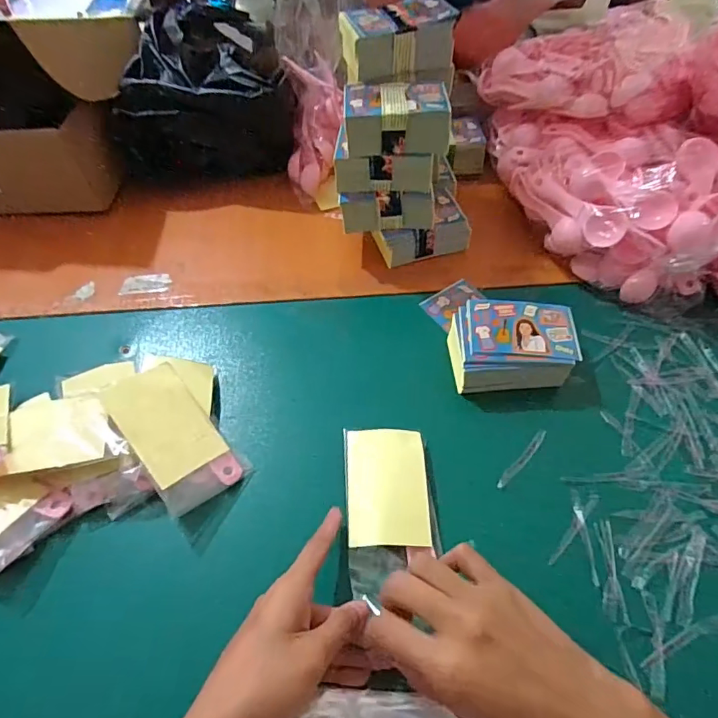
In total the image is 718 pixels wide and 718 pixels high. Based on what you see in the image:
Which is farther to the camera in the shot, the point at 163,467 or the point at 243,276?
the point at 243,276

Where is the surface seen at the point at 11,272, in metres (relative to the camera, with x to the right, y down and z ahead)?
(-0.376, -0.094, 0.527)

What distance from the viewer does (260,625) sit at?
26.6cm

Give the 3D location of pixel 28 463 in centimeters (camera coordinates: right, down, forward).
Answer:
(-24.3, 7.6, 35.7)

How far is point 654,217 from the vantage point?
44.5 cm

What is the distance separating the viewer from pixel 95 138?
21.61 inches

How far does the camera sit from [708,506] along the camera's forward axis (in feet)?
1.205

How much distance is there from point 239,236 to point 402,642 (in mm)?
438

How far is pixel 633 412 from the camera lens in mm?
417

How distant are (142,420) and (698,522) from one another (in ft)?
1.389

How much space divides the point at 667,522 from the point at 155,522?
0.382 m

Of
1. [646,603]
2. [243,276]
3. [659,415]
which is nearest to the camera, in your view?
[646,603]

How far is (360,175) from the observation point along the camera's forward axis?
461mm

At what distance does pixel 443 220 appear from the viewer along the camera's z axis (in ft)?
1.649

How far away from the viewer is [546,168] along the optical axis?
0.502m

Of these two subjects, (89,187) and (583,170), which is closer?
(583,170)

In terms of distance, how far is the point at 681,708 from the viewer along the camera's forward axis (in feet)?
0.954

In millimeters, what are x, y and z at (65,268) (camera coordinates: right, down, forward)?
(-319, -99, 530)

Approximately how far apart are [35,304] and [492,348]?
45.8 cm

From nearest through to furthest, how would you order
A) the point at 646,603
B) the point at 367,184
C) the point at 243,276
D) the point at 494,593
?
1. the point at 494,593
2. the point at 646,603
3. the point at 367,184
4. the point at 243,276

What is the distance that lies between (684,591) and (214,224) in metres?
0.541

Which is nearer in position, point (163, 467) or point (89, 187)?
point (163, 467)

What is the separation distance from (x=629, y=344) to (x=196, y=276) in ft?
1.435
